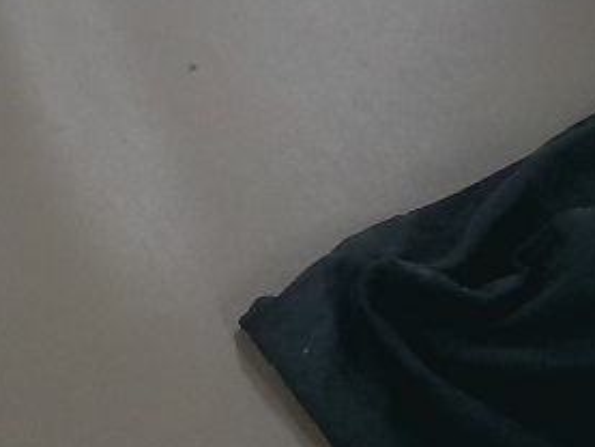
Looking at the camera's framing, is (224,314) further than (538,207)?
No

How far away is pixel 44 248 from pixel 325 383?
11.3 centimetres

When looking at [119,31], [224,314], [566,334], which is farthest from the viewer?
[119,31]

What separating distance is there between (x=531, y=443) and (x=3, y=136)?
22.4 centimetres

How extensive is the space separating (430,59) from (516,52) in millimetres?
37

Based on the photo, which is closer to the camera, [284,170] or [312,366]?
[312,366]

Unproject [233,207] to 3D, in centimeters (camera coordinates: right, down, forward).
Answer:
(-2.5, -0.6, 37.9)

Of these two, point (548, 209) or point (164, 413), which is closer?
point (164, 413)

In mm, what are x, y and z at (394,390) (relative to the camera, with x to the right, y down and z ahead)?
(33, 57, 341)

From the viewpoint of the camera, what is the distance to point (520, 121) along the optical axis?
0.415 meters

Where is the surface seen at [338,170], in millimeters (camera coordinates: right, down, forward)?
(16, -20, 393)

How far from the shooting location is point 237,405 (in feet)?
1.116

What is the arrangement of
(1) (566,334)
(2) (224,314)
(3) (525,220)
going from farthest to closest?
(3) (525,220) → (2) (224,314) → (1) (566,334)

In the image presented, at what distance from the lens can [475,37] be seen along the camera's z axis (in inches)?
17.09

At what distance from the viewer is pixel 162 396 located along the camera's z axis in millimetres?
337

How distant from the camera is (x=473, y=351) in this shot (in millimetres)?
335

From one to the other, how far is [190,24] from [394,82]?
3.46 inches

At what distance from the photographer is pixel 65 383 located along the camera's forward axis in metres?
0.335

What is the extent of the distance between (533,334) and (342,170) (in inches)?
4.10

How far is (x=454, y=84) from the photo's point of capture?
1.380 feet

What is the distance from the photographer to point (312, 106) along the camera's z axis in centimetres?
40.7

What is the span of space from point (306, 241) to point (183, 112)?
0.239 ft

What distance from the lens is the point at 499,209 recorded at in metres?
0.381
